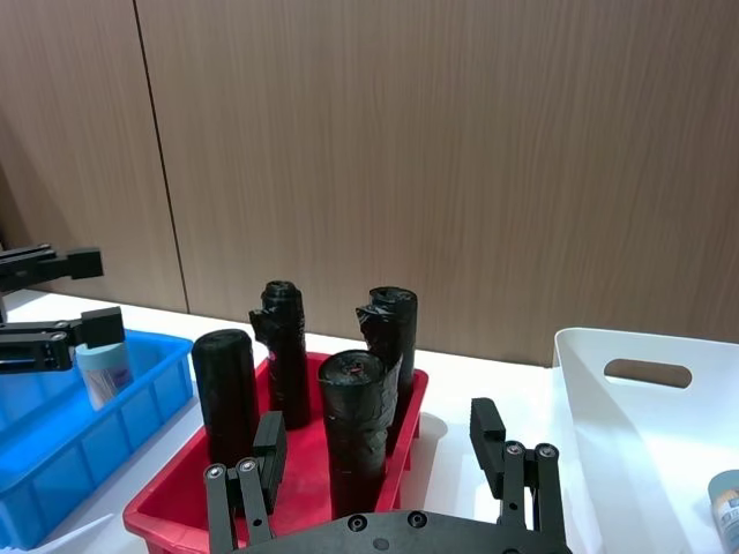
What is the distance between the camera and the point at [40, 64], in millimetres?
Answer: 677 millimeters
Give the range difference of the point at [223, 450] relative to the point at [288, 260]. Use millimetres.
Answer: -312 millimeters
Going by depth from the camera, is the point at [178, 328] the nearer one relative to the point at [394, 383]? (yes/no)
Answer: No
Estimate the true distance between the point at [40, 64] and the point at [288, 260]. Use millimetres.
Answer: 476 millimeters
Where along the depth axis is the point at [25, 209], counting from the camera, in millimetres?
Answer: 795 millimeters
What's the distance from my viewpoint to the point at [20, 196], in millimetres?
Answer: 789 millimeters
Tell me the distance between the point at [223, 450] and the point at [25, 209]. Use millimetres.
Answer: 705 millimeters
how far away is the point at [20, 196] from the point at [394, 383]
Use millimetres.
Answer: 814 millimeters
